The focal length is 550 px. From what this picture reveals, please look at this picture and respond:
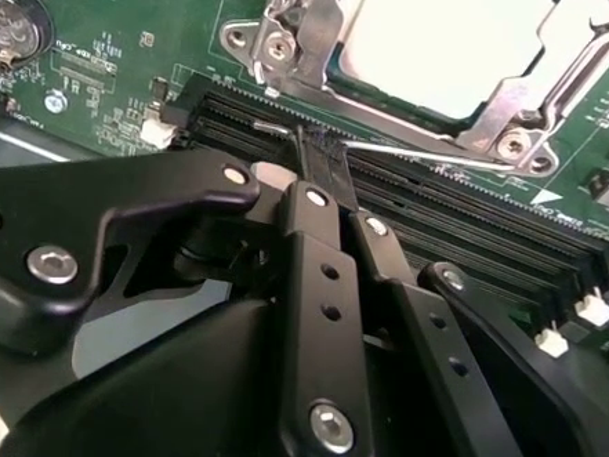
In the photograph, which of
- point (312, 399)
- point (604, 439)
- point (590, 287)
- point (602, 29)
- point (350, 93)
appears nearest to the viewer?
point (312, 399)

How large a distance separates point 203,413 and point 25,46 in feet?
0.450

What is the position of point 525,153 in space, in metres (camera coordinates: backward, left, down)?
(-0.153, -0.060, -0.021)

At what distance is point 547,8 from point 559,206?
6.7cm

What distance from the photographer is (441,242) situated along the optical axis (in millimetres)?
186

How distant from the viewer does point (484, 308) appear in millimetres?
119

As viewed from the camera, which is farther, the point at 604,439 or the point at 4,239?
the point at 604,439

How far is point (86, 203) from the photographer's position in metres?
0.086

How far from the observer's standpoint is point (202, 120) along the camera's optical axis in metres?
0.163

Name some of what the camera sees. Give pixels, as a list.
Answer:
- thin wire lever [437,153]

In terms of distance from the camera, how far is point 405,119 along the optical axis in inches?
5.99

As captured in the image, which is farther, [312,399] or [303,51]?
[303,51]

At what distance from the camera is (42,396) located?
0.067 m

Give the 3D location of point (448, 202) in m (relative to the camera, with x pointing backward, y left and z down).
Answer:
(-0.175, -0.045, -0.008)

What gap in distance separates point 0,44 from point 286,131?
92 mm

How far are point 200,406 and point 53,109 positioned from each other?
0.466ft

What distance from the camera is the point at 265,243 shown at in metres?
0.117

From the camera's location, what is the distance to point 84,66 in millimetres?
165
